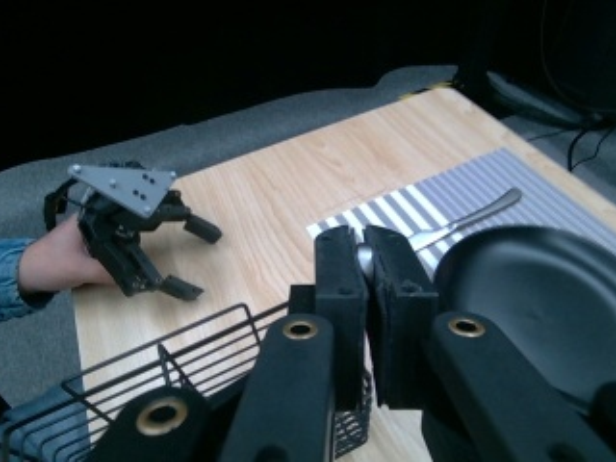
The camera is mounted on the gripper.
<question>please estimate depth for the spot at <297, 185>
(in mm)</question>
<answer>The spot at <297, 185> sits about 542 mm away.</answer>
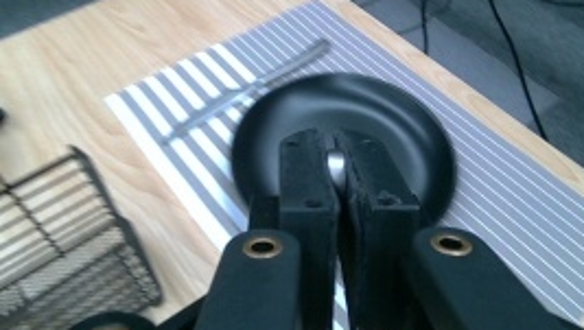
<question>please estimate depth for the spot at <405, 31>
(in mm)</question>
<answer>The spot at <405, 31> sits about 1562 mm away.</answer>
